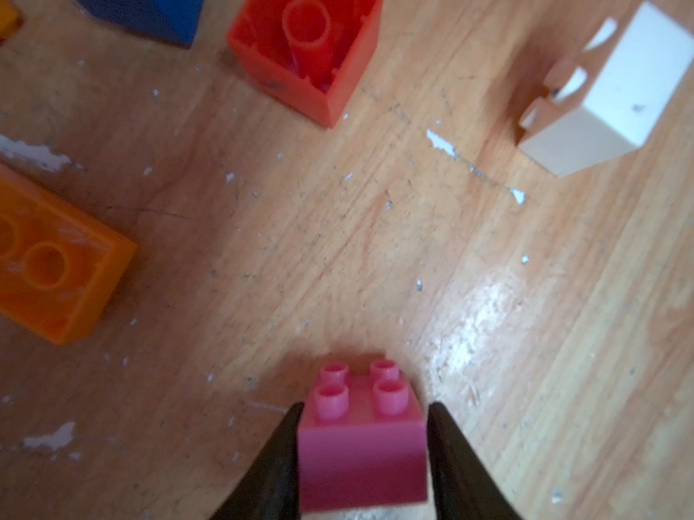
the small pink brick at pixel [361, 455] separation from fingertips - 2.3 centimeters
